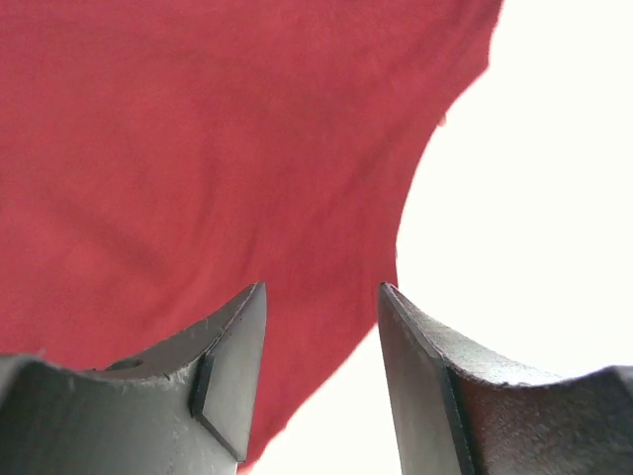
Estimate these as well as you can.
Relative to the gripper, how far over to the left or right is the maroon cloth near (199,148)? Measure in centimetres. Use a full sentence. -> To be in line with the maroon cloth near (199,148), the fingertips should slide 6.9 cm to the left.
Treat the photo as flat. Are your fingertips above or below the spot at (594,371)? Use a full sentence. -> The fingertips appear above the spot at (594,371) in the photo.
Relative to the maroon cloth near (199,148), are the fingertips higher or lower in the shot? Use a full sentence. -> The fingertips are lower in the shot.
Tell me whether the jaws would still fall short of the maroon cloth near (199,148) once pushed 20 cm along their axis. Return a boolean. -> False
